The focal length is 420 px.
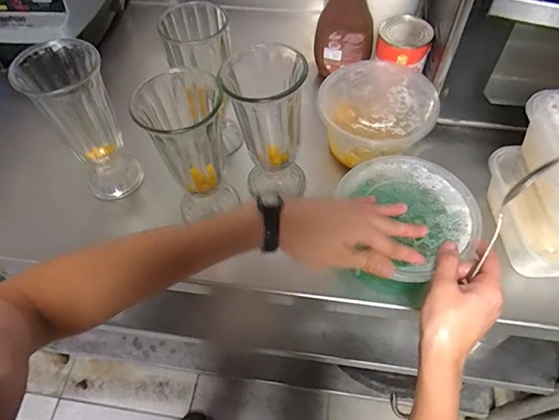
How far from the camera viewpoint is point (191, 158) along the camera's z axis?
0.450 m

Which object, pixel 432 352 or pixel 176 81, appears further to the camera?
pixel 176 81

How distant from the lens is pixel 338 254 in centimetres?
36.2

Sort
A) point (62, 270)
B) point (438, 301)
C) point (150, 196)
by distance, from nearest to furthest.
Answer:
point (62, 270) < point (438, 301) < point (150, 196)

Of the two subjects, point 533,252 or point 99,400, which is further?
point 99,400

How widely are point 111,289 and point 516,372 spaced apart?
77.5cm

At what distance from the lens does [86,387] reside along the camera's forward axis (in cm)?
128.5

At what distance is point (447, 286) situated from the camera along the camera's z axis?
1.200 ft

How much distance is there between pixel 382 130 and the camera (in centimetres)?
50.0

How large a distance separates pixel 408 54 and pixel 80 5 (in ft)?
1.657

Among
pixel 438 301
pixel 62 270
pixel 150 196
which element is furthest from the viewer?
pixel 150 196

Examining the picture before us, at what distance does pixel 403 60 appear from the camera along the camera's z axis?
571mm

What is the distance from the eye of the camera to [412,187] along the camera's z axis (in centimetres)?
44.9

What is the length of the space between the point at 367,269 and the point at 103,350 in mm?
1043

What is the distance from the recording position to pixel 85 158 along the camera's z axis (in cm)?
50.8

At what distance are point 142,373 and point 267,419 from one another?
40.7 centimetres

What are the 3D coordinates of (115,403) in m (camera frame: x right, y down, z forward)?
(-0.494, 0.582, 1.258)

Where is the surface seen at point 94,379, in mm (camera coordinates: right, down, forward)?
(-569, 521, 1287)

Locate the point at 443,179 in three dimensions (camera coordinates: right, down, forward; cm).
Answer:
(17.8, -3.4, 45.5)

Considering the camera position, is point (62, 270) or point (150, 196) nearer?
point (62, 270)

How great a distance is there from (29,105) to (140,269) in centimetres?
44.9

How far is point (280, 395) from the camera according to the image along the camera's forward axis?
4.166 feet

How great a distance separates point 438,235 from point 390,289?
8.7 cm
